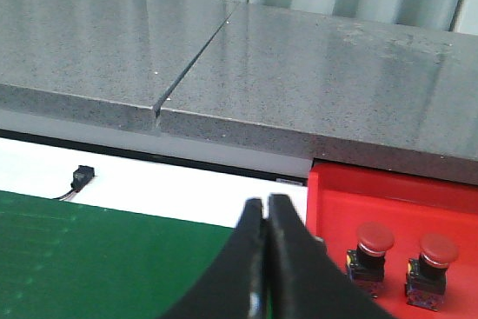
Query: offset fingertips→the red button located at (375, 237), gripper frame, all three axes
Round it.
Result: right 11 cm, down 20 cm, forward 26 cm
